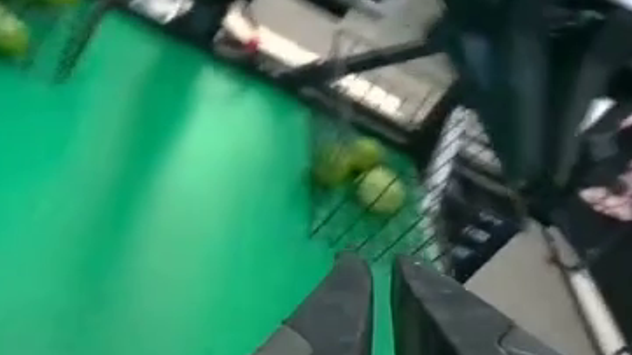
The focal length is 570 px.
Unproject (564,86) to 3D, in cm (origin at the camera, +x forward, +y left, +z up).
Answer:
(21.7, -9.7, 3.5)

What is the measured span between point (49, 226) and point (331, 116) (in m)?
0.455

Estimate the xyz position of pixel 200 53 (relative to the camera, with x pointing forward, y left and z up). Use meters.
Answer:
(0.762, 0.154, 0.166)

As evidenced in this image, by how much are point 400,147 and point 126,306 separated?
55.7cm

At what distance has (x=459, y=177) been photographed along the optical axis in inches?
35.52

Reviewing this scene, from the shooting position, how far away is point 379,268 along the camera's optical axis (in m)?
0.624

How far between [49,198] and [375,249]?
1.136 feet

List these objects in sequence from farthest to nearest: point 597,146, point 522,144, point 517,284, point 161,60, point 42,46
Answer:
point 517,284, point 597,146, point 161,60, point 42,46, point 522,144

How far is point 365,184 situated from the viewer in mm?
706

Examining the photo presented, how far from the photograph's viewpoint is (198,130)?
0.631 metres

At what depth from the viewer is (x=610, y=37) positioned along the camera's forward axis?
218 millimetres

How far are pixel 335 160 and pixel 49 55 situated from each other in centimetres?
33.3

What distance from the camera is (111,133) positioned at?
0.551 meters

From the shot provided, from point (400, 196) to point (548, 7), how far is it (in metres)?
0.503

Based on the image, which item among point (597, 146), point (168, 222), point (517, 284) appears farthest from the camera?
point (517, 284)

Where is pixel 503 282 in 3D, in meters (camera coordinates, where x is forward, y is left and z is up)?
(3.018, -1.008, -0.564)

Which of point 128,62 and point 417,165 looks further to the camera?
point 417,165

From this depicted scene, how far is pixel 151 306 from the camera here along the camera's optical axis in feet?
1.388

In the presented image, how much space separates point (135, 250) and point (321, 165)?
0.291 metres

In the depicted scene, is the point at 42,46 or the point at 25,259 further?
the point at 42,46

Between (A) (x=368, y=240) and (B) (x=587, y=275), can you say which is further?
(B) (x=587, y=275)

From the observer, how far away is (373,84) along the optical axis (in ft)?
2.890

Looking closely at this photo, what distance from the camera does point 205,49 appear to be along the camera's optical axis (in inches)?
30.55
